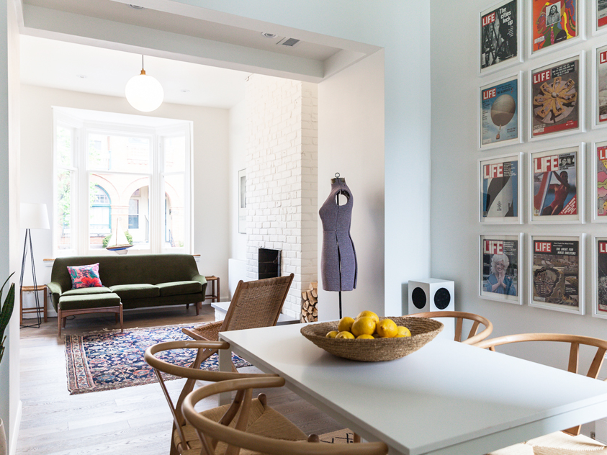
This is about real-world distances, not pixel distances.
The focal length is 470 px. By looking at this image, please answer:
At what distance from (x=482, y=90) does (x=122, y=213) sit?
606 centimetres

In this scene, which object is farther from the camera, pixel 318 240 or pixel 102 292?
pixel 102 292

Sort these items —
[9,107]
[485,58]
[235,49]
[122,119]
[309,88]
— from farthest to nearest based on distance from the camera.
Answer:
[122,119], [309,88], [235,49], [485,58], [9,107]

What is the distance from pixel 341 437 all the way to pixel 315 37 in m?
2.40

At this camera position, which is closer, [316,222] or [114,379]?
[114,379]

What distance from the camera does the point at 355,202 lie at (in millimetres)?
3469

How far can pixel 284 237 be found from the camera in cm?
530

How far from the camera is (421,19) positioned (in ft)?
10.9

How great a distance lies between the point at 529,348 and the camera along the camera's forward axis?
2651mm

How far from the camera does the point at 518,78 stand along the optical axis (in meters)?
2.70

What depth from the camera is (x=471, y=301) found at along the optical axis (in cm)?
305

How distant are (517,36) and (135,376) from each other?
3.61 m

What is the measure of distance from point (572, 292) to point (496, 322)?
581 millimetres

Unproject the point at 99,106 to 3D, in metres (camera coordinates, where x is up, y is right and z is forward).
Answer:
(1.73, -2.92, 6.85)

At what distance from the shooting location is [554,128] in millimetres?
2488

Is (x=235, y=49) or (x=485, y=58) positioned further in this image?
(x=235, y=49)

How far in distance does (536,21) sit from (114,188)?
6442mm

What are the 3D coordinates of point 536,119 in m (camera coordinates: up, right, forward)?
(0.60, 1.30, 2.59)

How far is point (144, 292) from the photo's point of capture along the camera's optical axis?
6.14 m

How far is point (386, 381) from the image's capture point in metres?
1.25

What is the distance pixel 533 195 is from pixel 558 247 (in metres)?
0.32

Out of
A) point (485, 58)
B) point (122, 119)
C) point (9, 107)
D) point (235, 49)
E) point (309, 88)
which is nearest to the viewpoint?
point (9, 107)

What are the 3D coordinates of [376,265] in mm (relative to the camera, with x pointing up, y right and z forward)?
(-262, 504, 3243)
